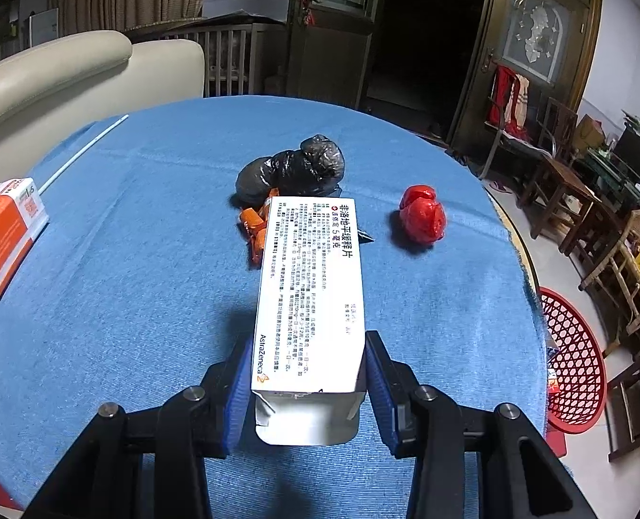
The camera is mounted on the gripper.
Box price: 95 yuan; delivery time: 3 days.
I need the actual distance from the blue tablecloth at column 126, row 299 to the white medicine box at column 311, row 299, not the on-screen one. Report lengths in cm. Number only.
17.7
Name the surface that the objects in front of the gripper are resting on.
A table covered with a blue cloth.
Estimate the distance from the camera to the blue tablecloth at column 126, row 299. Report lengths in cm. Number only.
20.1
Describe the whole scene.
A black gripper reaches over a round table with a blue cloth, with a white printed box between its jaws. Around the box are a crumpled black plastic bundle, a small red bundle, an orange item, a thin white stick and part of an orange and white box. Behind the table are a cream padded seat, a dark doorway, wooden chairs and a red basket.
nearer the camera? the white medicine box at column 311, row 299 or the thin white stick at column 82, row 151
white medicine box
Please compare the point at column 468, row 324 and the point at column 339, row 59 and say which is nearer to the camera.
point at column 468, row 324
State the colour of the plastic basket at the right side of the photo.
The basket is red.
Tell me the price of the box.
95 yuan
